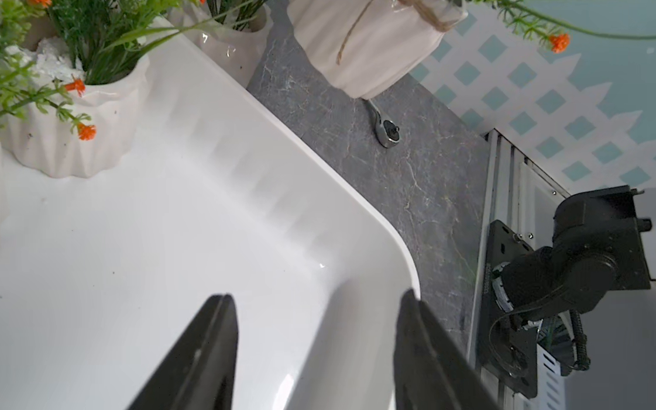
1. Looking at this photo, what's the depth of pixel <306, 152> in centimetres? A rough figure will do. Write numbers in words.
Twenty-eight centimetres.
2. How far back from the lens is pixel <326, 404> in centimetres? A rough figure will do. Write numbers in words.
Twenty-six centimetres.
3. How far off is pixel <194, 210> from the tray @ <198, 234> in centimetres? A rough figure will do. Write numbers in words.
Two centimetres.
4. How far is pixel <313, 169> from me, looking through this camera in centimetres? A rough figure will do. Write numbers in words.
Twenty-nine centimetres.
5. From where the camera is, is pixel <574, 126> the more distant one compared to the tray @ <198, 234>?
Yes.
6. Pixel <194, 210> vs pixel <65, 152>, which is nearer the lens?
Pixel <65, 152>.
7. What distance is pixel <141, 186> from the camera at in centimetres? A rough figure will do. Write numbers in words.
Twenty-eight centimetres.
